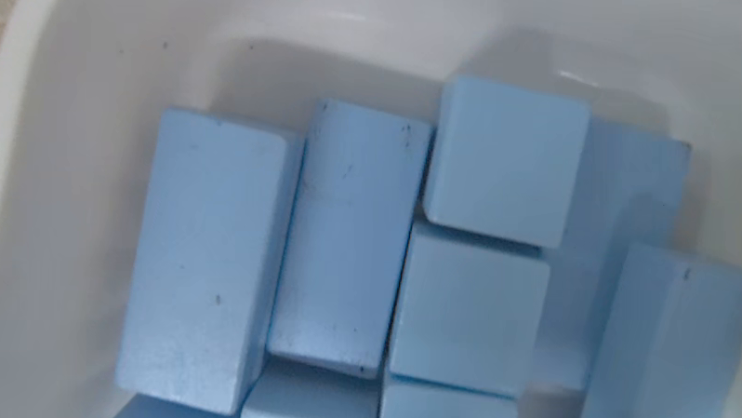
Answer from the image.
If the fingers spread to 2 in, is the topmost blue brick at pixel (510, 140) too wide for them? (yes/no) No.
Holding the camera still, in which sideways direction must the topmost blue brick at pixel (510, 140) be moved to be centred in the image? Left.
